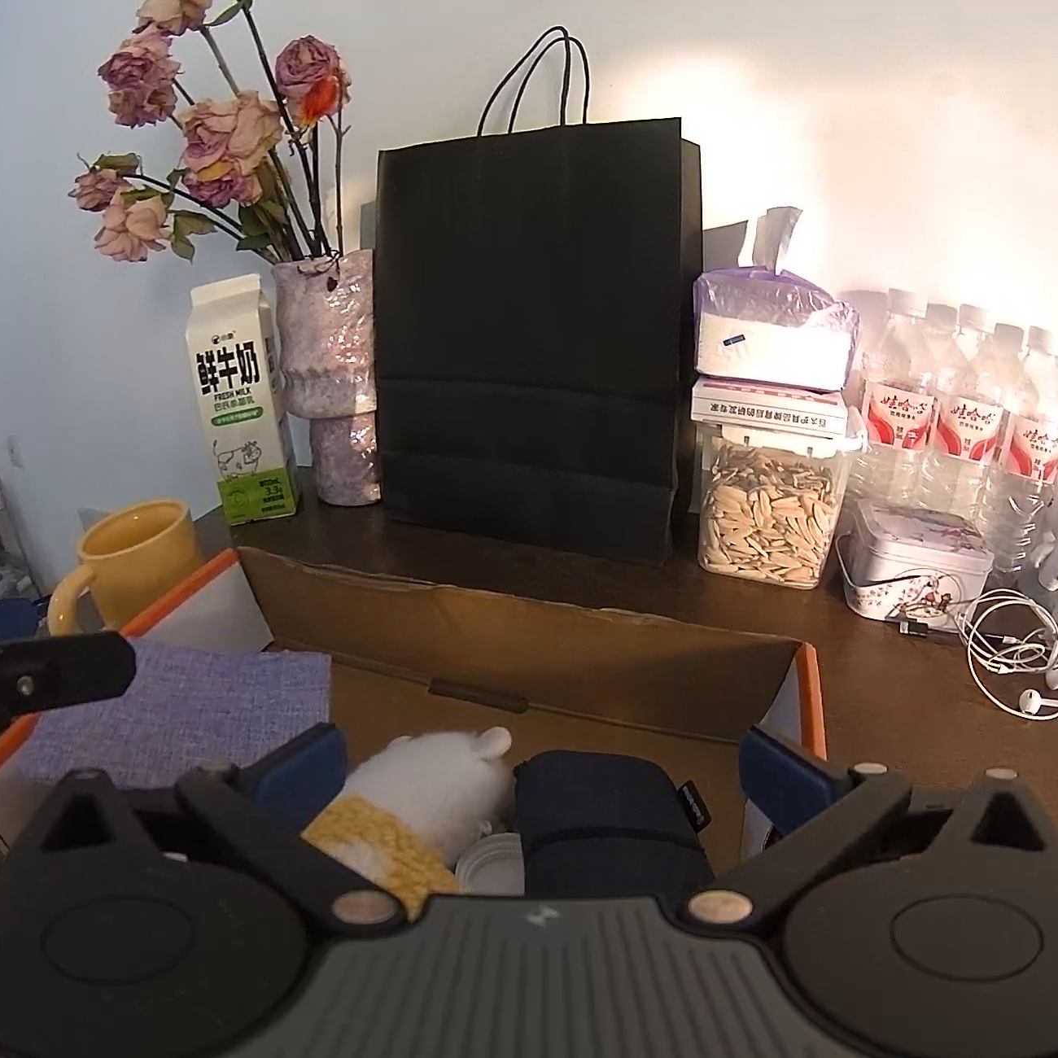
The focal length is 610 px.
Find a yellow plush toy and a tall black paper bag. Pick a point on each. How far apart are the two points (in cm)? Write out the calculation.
Yellow plush toy: pixel (414, 806), depth ≈ 20.7 cm
Tall black paper bag: pixel (541, 262), depth ≈ 38.2 cm
Offset across the image ≈ 31.1 cm
Depth offset = 38.2 - 20.7 = 17.5 cm
Distance = √(offset across the image² + depth offset²) = √(31.1² + 17.5²) = 35.7 cm
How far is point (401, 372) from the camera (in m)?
0.46
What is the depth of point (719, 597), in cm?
41.6
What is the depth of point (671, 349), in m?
0.37
